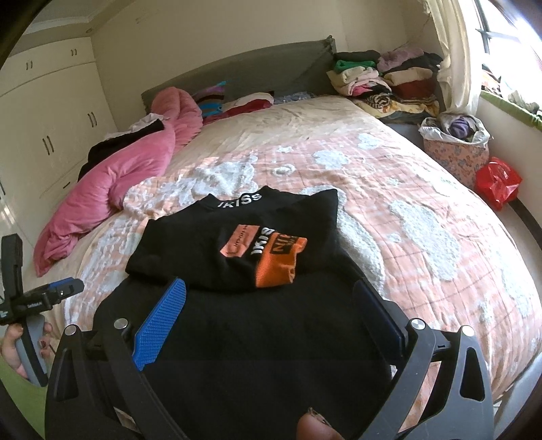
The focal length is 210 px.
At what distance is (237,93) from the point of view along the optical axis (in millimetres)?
1684

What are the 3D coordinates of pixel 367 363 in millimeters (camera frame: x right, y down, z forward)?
(95, 137, 151)

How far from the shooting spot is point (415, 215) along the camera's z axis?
0.291m

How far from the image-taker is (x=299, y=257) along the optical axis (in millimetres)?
272

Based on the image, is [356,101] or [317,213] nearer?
[317,213]

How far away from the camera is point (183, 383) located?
0.169m

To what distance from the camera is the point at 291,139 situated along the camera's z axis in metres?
0.737

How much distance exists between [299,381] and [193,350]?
12.6 cm

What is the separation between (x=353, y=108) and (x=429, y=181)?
0.869 metres

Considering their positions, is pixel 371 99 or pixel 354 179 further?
pixel 371 99

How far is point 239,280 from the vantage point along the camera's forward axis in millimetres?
260

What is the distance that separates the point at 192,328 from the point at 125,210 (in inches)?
20.91

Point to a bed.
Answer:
(390, 176)

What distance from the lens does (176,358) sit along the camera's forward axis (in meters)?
0.192

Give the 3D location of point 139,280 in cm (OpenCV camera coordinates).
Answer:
(-22.2, 9.9, 29.7)

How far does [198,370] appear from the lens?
181mm

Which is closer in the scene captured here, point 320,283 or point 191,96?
point 320,283

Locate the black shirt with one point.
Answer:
[244, 237]

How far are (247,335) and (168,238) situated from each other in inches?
9.57
